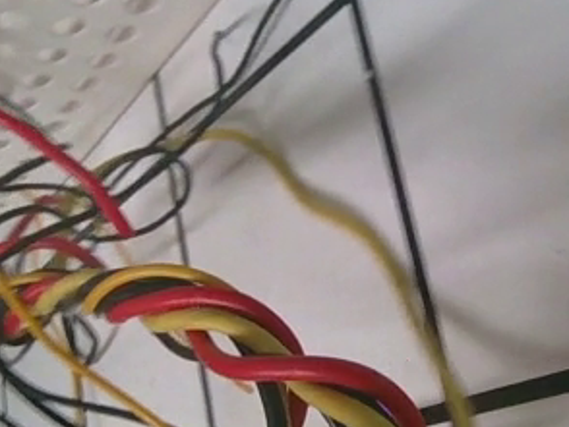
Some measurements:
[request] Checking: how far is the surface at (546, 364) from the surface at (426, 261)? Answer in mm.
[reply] The vector from the surface at (546, 364) to the surface at (426, 261) has a length of 36 millimetres.
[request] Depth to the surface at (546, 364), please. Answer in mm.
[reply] The camera is separated from the surface at (546, 364) by 134 millimetres.
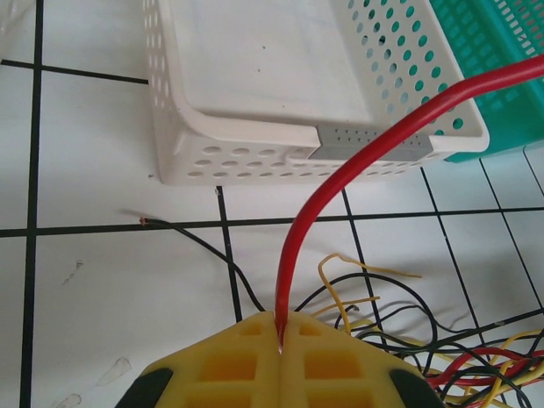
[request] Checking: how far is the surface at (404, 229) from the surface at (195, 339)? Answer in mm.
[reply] The vector from the surface at (404, 229) to the surface at (195, 339) has a length of 184 millimetres.
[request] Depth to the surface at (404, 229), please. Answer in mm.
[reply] The camera is separated from the surface at (404, 229) by 280 millimetres.
